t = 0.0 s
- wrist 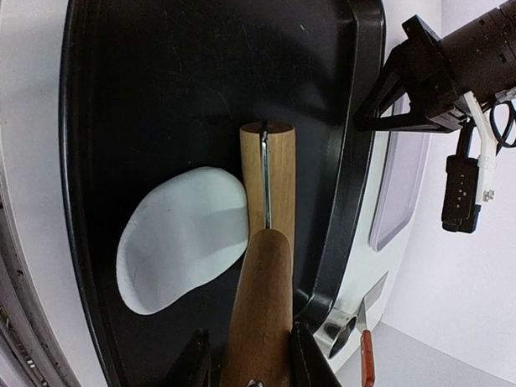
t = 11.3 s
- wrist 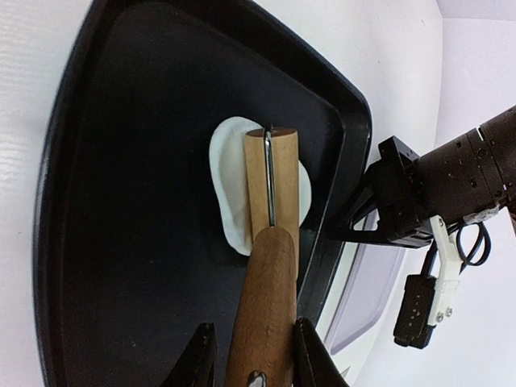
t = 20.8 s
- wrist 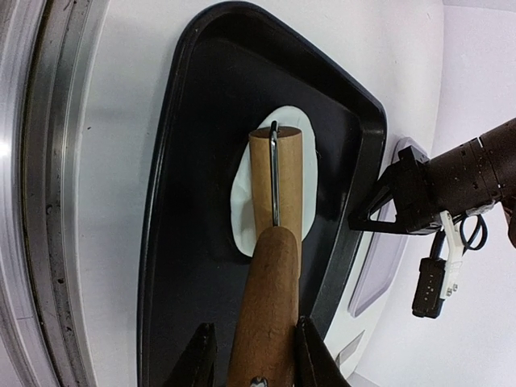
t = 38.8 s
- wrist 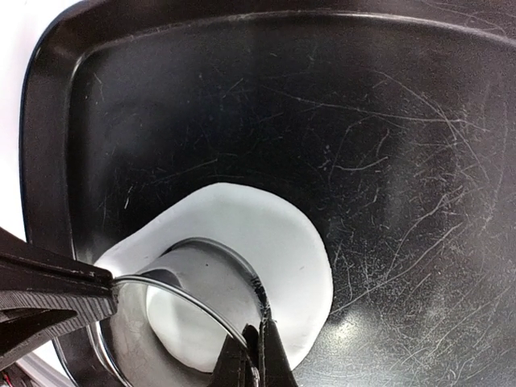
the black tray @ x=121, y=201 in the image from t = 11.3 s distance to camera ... 121mm
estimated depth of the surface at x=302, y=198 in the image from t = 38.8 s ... 93mm
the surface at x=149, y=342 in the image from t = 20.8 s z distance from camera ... 152mm
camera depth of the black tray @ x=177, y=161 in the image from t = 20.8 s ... 136mm
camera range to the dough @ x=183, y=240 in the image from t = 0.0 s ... 134mm
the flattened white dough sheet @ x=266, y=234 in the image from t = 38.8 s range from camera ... 102mm
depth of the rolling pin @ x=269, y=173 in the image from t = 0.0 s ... 145mm
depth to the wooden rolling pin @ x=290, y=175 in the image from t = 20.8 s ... 147mm
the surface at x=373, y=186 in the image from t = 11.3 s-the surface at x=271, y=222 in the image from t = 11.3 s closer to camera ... the surface at x=271, y=222 in the image from t = 11.3 s
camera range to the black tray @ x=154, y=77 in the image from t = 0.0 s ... 114mm
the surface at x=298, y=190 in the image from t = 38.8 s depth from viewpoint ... 93mm
